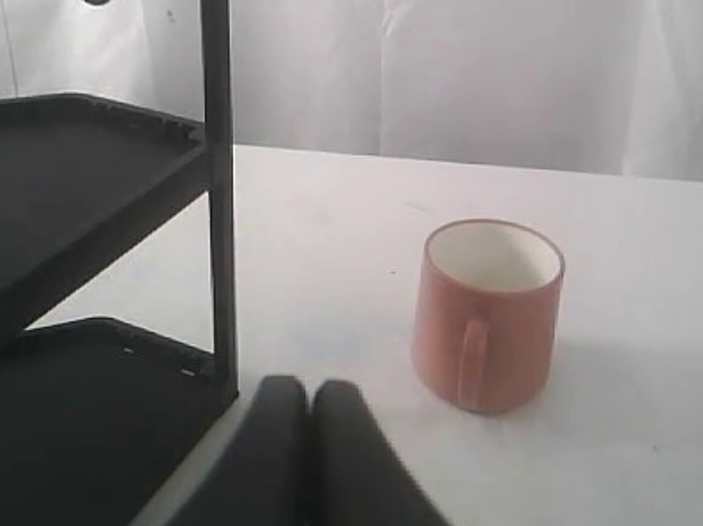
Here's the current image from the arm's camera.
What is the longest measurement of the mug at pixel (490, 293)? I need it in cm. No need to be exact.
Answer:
12 centimetres.
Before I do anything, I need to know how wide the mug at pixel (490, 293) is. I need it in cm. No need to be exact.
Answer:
8 centimetres.
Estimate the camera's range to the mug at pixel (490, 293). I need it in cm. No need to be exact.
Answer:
48 centimetres.
